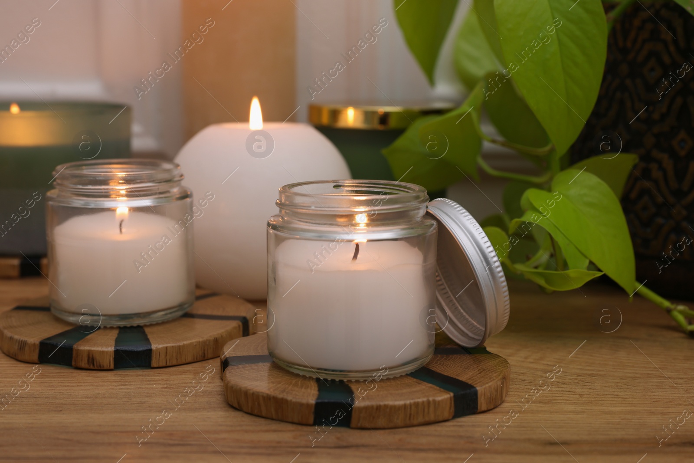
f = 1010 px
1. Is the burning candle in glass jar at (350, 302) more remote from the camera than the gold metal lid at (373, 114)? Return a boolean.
False
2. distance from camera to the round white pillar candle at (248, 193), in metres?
0.487 m
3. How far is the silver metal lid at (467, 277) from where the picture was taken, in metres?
0.432 m
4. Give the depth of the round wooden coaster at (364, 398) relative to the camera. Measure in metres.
0.363 m
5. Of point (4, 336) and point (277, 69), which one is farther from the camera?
Point (277, 69)
